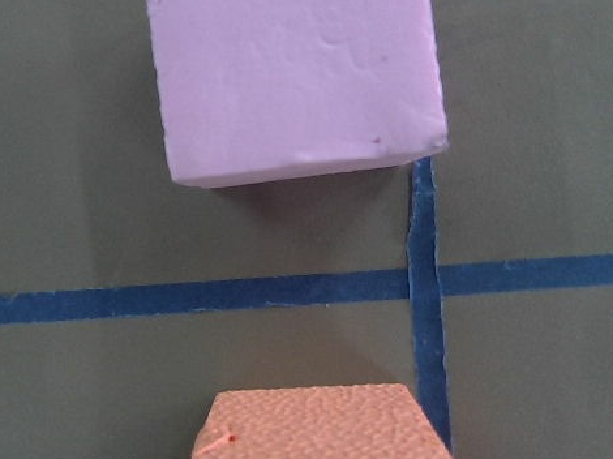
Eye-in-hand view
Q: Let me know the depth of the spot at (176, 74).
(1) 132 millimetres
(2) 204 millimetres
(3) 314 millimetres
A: (1) 132 millimetres
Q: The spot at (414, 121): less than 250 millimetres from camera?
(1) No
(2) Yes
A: (2) Yes
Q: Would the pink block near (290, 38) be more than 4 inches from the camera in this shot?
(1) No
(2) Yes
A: (2) Yes
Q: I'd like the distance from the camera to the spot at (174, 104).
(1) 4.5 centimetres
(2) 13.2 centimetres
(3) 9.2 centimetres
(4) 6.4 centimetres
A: (2) 13.2 centimetres
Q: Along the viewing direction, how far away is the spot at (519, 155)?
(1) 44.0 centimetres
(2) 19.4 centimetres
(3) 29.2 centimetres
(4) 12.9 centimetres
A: (2) 19.4 centimetres
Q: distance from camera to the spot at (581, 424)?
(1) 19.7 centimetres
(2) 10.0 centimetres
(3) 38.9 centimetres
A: (1) 19.7 centimetres
